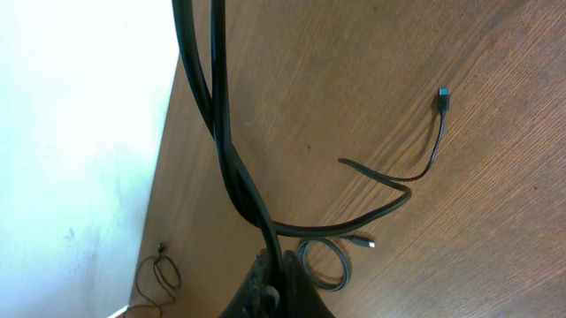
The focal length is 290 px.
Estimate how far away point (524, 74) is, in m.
0.26
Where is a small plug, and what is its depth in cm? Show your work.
Position in the image: (443, 92)
Edges: (443, 87), (443, 115)
Apparent size = 115 - 87 = 28 px
Real size ≈ 2.8 cm
Depth = focal length × real size / apparent size = 290 × 2.8 / 28 = 29.0 cm
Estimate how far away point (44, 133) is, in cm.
44.7
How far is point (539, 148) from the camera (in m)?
0.26
